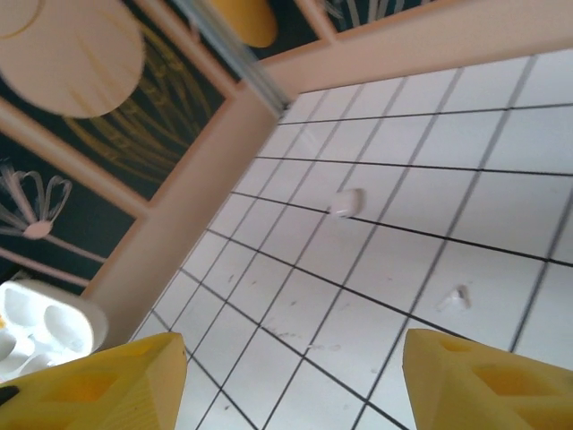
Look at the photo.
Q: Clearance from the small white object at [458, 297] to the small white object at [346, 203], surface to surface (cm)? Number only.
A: 19
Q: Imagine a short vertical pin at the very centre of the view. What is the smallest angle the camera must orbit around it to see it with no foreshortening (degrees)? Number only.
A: 36
